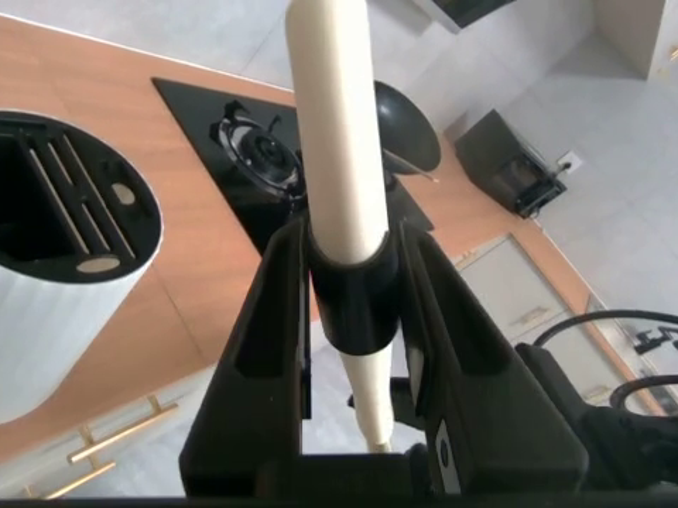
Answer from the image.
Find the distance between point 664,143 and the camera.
That's 1.70 m.

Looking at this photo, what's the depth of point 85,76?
Estimated at 0.66 m.

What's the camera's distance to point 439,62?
I'd estimate 1.45 m.

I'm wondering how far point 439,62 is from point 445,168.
Best guess: 0.34 m.

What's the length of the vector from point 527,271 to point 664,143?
Around 0.73 m, point to point.

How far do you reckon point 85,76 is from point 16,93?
I'd say 0.13 m.

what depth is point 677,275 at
1.70 m.

